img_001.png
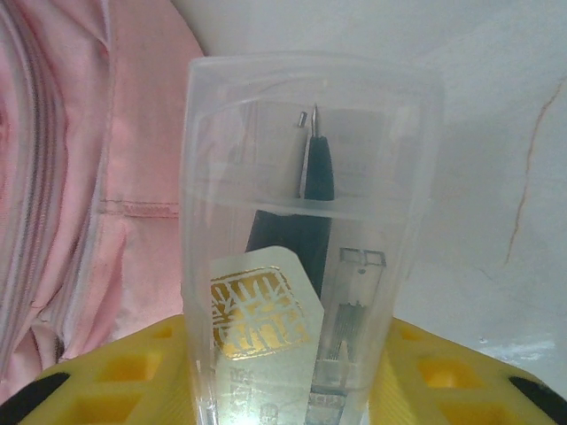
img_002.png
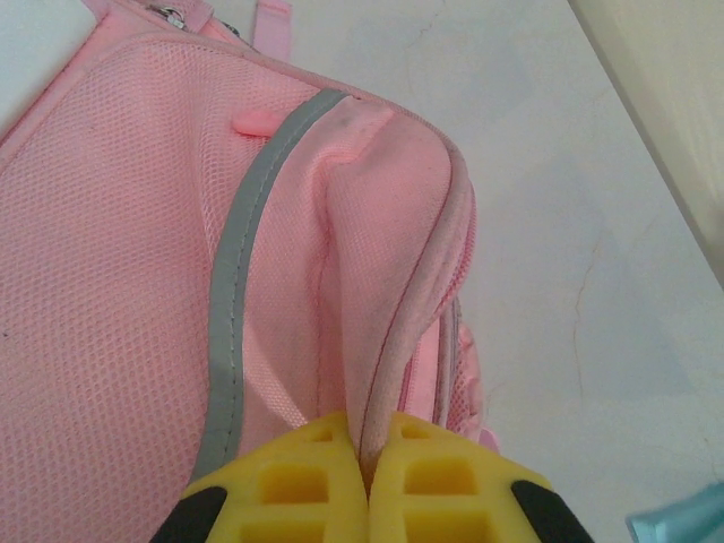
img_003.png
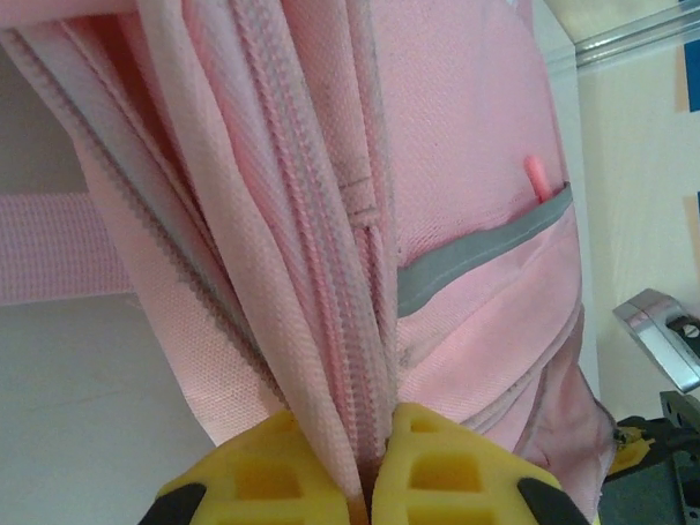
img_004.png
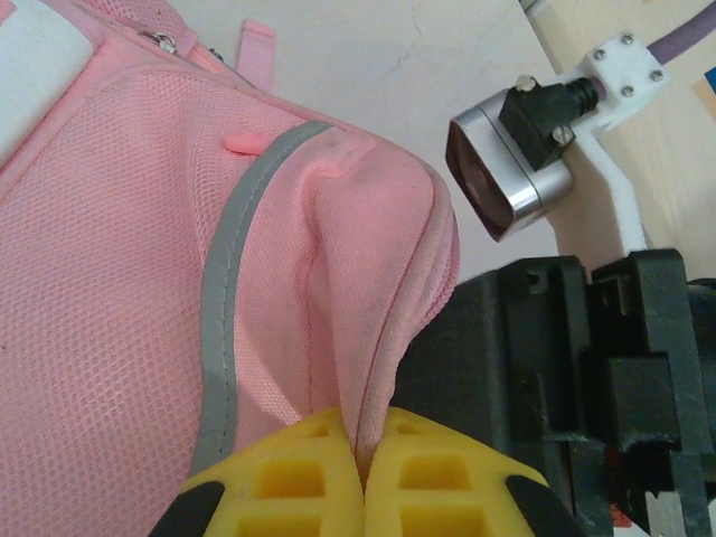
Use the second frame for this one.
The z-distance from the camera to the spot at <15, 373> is 12.1 cm.
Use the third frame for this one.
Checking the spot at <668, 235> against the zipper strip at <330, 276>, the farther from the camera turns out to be the spot at <668, 235>.
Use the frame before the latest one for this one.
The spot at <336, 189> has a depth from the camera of 7.1 cm.
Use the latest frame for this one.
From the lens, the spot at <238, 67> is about 33.5 cm away.
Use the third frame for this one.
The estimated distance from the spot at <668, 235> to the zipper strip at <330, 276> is 69.8 cm.
